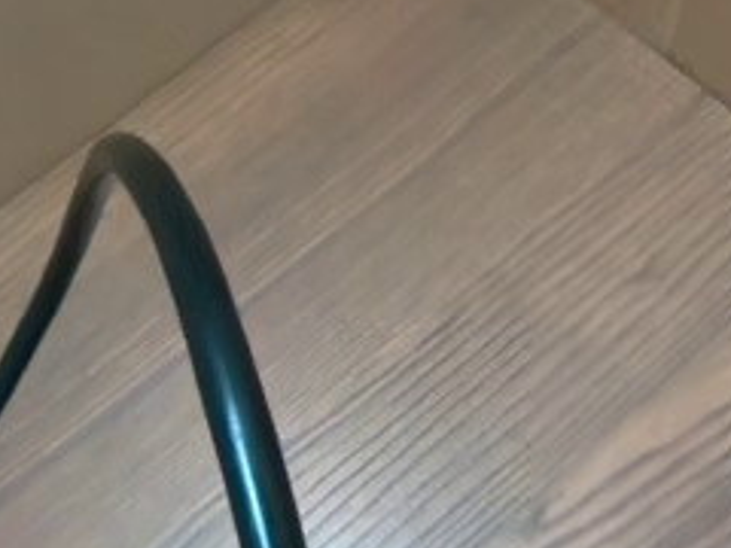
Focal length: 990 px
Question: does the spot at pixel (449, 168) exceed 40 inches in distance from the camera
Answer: nope

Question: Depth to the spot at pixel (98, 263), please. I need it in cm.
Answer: Roughly 62.8 centimeters.

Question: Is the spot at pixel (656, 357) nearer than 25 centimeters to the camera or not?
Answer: nope

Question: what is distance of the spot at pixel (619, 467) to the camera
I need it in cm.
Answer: Somewhere near 53.1 centimeters.

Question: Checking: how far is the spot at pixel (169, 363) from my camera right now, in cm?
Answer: The spot at pixel (169, 363) sits about 59.3 centimeters away.

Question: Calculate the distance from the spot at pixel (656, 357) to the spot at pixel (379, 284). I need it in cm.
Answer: They're about 16.3 centimeters apart.

